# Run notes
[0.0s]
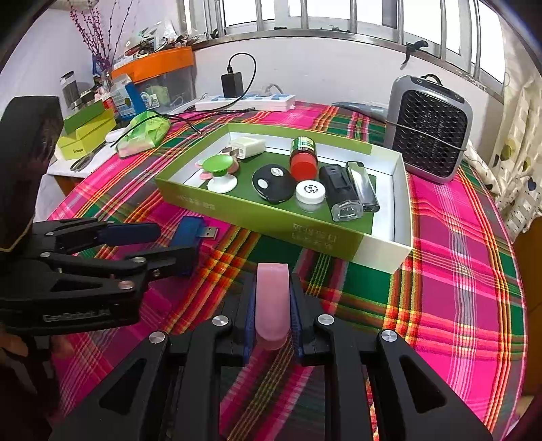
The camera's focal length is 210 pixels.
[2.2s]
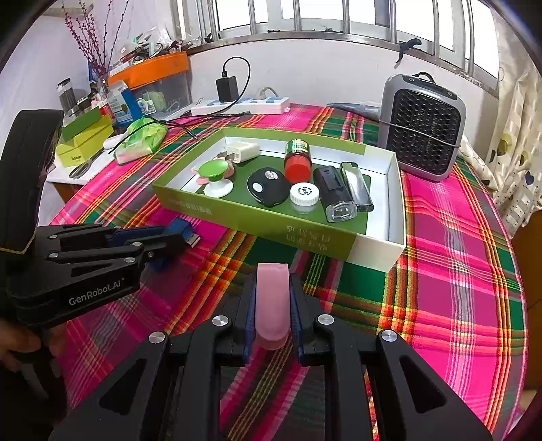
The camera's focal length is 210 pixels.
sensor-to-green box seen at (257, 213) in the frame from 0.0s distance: 15.7 cm
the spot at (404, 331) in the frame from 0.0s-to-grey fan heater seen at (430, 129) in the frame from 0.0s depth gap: 6.4 cm
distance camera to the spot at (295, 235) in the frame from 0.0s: 15.7 cm
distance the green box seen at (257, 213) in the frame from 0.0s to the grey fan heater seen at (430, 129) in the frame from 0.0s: 22.9 cm
